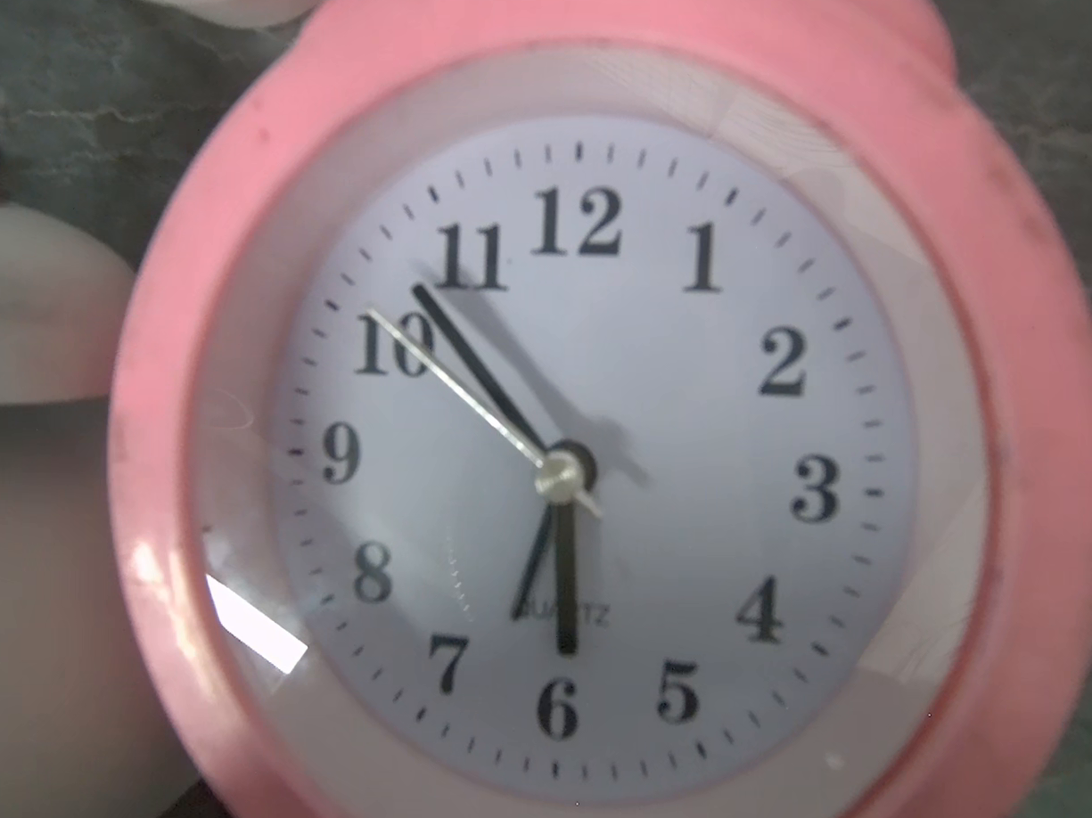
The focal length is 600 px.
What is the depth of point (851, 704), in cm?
6.2
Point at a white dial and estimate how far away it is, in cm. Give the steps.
Position in the image: (660, 309)
Opposite edges: (287, 463), (915, 455)
Span in pixels = √((915 - 287)² + (463 - 455)²) = 628 px
Real span ≈ 7.1 cm
Depth = focal length · real span / span in pixels = 600 · 7.1 / 628 = 6.8 cm
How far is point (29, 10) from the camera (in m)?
0.109
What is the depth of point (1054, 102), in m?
0.089
